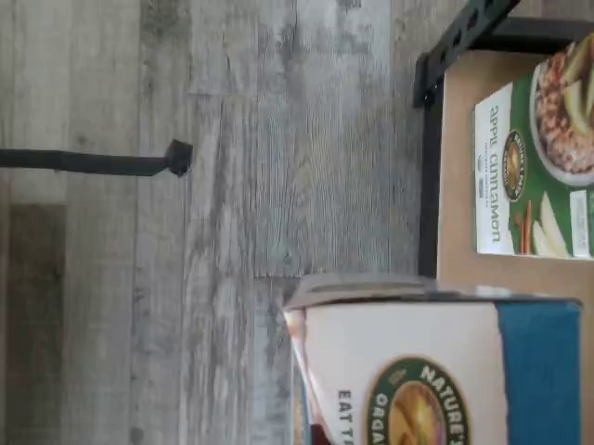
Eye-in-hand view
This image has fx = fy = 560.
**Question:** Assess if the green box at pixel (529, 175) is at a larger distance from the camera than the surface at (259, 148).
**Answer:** no

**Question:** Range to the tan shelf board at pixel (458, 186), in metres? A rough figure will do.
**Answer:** about 0.48 metres

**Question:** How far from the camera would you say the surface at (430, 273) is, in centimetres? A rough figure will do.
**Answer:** about 50 centimetres

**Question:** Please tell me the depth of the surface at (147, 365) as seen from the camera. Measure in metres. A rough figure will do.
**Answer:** about 0.55 metres

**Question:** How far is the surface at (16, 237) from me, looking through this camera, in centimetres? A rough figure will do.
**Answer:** about 55 centimetres

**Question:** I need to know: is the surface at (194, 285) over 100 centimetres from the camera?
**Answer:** no

